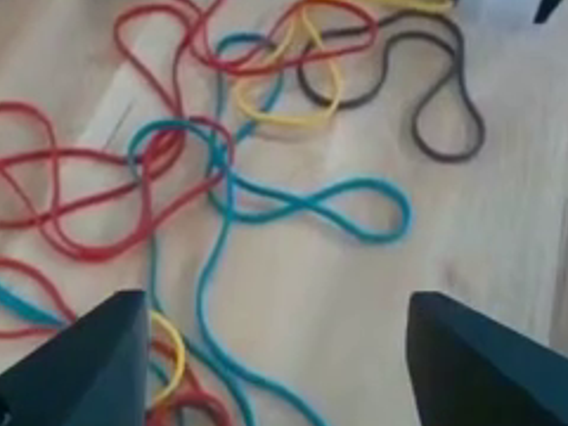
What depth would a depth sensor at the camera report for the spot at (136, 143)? 27.7 cm
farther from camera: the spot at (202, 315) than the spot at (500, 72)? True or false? false
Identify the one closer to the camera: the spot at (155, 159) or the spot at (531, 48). the spot at (155, 159)
